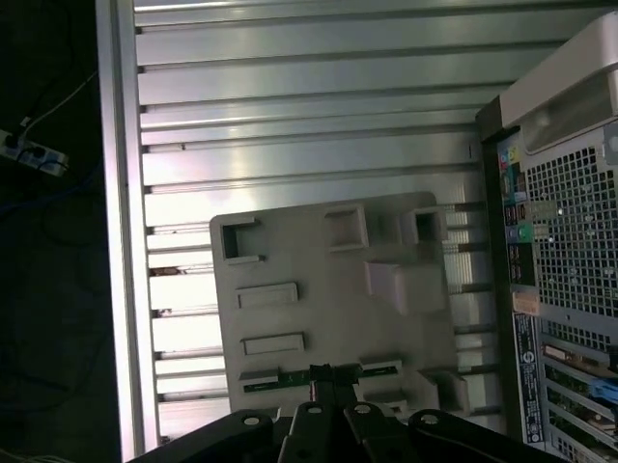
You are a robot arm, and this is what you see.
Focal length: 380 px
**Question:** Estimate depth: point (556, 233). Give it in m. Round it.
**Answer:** 0.29 metres

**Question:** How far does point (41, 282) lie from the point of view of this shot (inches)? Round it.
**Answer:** 45 inches

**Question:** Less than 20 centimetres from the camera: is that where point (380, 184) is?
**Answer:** nope

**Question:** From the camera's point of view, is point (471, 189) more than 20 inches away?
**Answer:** nope

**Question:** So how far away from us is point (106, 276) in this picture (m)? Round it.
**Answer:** 1.15 metres

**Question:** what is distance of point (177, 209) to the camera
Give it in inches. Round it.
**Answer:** 14 inches

